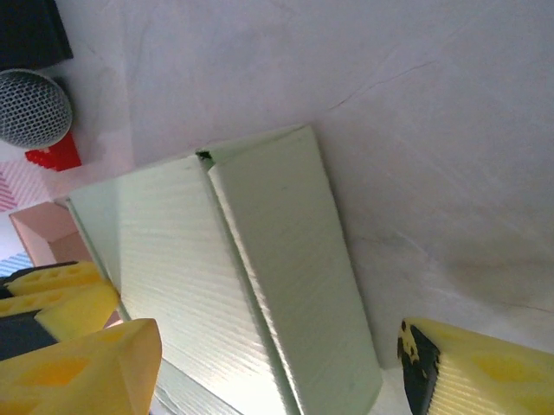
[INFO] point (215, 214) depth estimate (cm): 8.8
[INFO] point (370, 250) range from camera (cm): 11.3
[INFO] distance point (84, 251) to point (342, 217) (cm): 27.0
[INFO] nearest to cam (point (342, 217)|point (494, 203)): point (494, 203)
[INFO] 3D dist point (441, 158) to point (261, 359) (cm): 7.6
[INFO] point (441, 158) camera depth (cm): 8.7
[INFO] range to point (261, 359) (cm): 10.1
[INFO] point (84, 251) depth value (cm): 30.2
